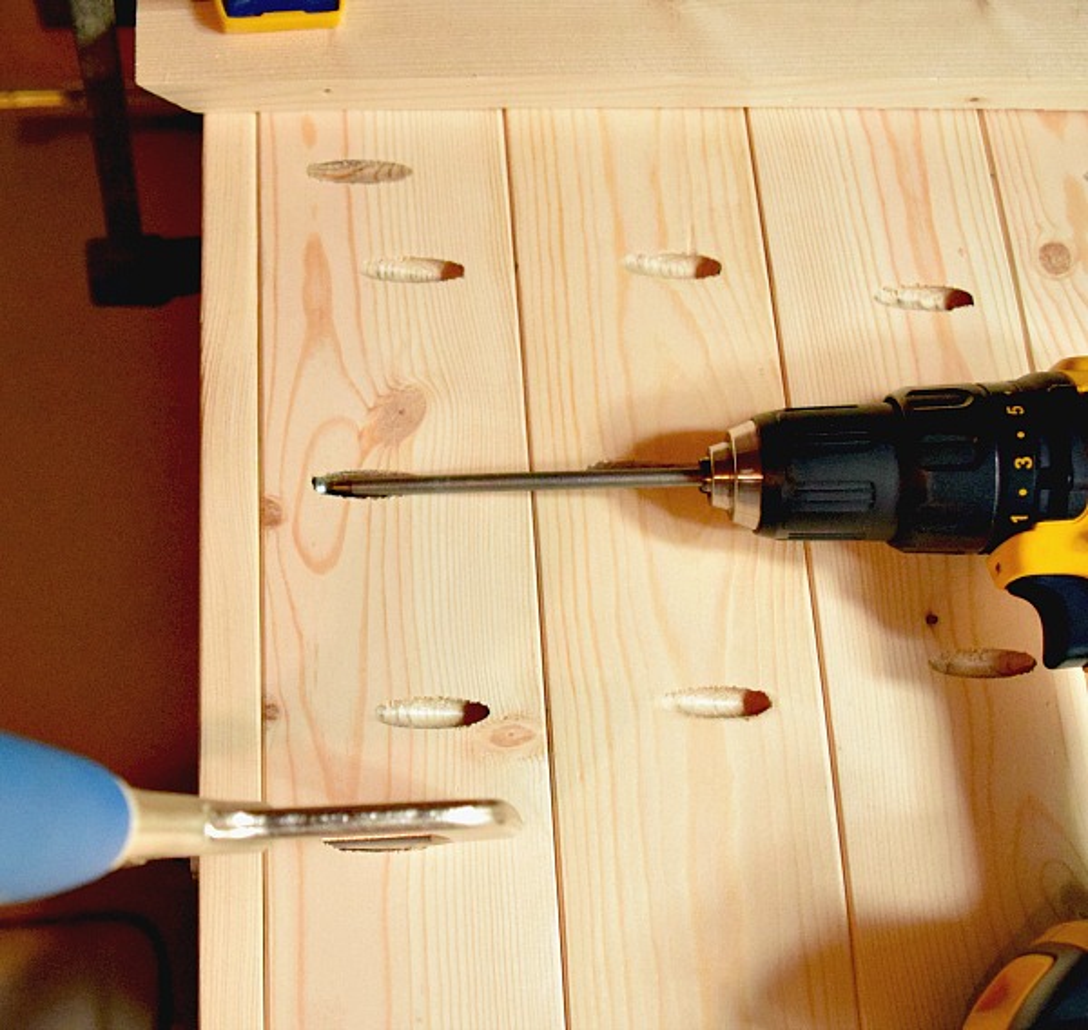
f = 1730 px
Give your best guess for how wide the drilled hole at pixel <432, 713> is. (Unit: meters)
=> 0.009 m
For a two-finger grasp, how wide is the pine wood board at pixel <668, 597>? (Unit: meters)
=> 0.085 m
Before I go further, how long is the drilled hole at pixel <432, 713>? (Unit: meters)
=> 0.037 m
